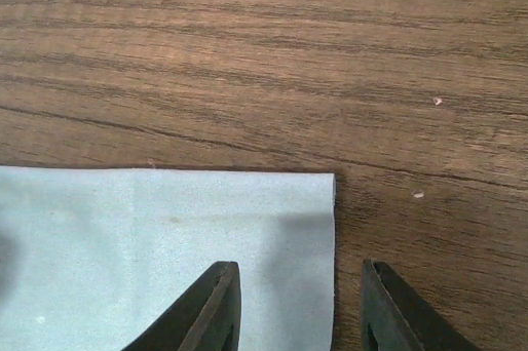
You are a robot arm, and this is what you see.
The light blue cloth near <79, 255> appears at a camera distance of 12.9 cm.
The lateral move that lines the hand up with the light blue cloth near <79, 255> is 7.1 cm to the left.
